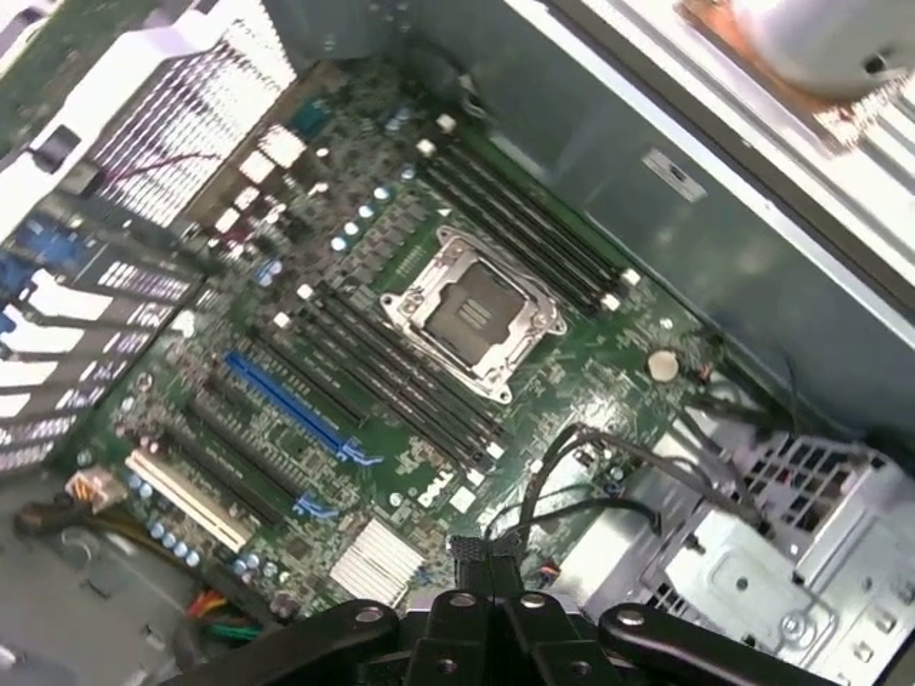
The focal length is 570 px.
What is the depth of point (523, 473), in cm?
35.7
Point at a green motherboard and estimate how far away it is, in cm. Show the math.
Pixel: (288, 410)
Opposite edges: (265, 599), (536, 183)
Size in pixels = sqrt((536 - 265)^2 + (599 - 183)^2) = 496 px
Actual size ≈ 31.2 cm
Depth = focal length * actual size / size in pixels = 570 * 31.2 / 496 = 35.9 cm
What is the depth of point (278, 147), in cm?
32.4
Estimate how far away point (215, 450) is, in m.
0.35
